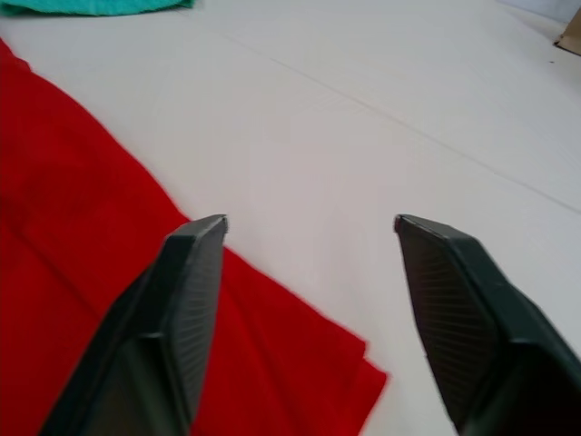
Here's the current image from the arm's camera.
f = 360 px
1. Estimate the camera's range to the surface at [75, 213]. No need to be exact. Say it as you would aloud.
Seven inches
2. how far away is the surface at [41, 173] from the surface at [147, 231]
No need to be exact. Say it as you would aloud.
Three inches
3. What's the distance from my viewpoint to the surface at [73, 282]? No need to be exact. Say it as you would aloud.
Six inches
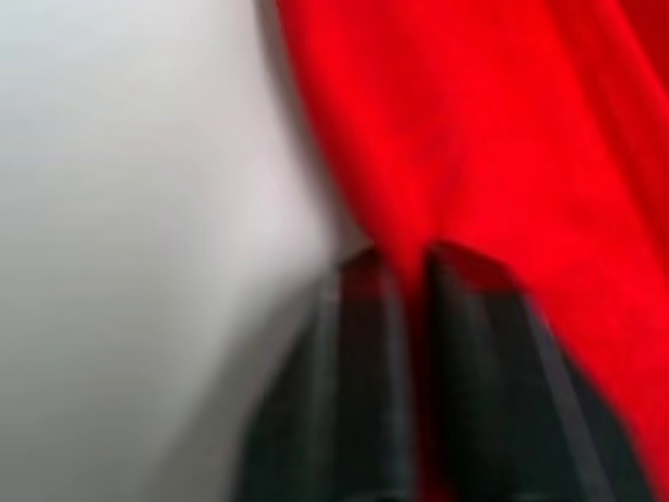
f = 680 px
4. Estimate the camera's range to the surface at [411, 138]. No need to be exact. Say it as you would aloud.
Four inches
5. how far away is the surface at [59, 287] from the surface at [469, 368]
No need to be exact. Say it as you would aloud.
Two inches
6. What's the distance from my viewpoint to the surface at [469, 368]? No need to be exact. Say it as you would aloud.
Three inches
